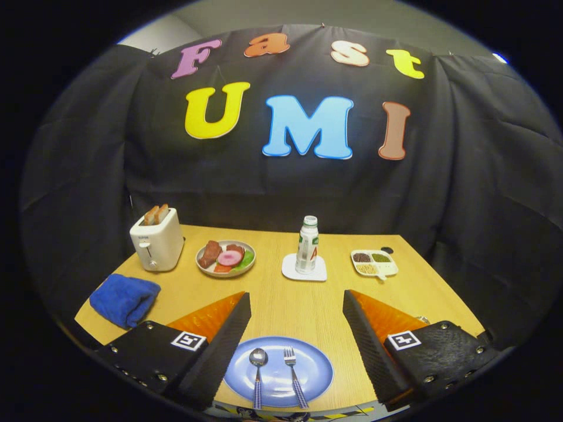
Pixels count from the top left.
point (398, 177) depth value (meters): 0.70
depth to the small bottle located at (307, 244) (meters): 0.53
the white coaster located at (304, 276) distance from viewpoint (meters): 0.55
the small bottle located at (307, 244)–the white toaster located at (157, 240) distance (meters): 0.44
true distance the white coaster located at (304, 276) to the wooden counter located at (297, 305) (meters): 0.13
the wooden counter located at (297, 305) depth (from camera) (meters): 0.43
